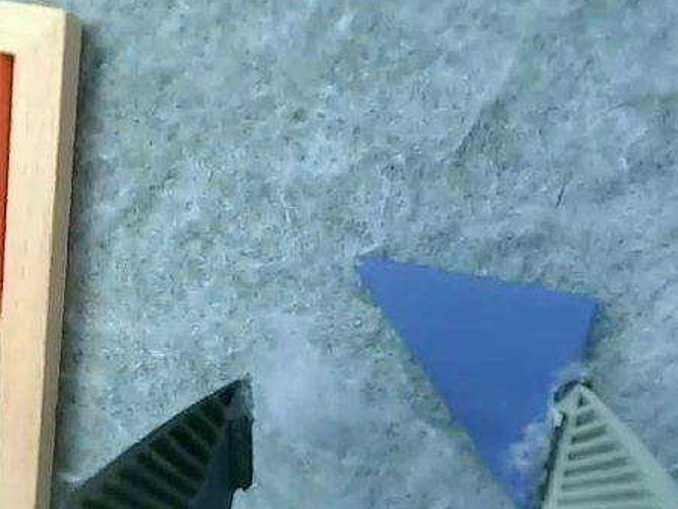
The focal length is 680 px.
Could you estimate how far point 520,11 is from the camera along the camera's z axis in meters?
0.135

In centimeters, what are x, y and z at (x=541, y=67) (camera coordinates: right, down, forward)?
(3.8, -3.5, 13.7)

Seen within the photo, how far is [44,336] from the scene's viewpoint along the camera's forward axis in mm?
136

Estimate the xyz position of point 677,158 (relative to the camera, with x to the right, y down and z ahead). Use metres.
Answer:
(0.065, -0.018, 0.139)

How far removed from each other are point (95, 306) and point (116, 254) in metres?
0.012

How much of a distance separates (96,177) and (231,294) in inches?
1.45

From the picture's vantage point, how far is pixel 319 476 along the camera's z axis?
0.149 meters

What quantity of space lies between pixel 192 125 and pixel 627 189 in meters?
0.086

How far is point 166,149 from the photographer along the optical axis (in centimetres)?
13.9

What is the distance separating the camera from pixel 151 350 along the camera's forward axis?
14.5cm

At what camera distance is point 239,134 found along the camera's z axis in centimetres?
13.9

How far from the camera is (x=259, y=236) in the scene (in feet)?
0.465

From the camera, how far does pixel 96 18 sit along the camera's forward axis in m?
0.136

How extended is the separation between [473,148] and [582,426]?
0.189 ft

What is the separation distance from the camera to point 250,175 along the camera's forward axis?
140mm

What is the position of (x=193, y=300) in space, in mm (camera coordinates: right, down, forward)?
(-31, 10, 144)

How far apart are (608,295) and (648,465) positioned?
50 mm

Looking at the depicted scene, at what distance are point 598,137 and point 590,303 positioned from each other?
0.032 m
